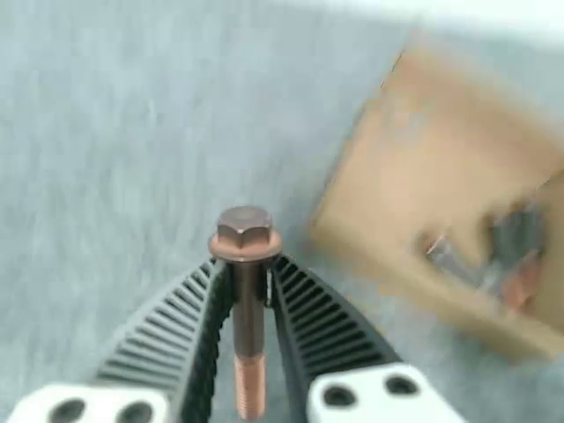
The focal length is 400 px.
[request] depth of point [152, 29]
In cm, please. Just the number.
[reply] 28.0
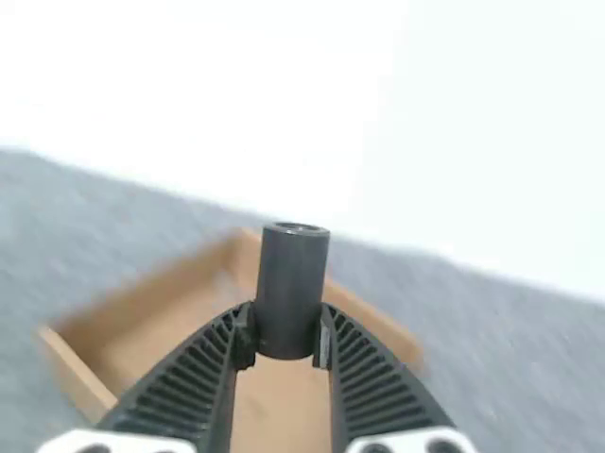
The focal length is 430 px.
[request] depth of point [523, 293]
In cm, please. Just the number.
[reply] 45.8
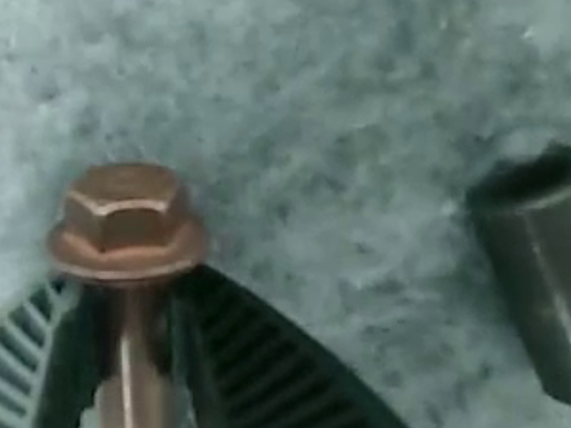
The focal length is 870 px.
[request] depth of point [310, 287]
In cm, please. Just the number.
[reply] 13.4
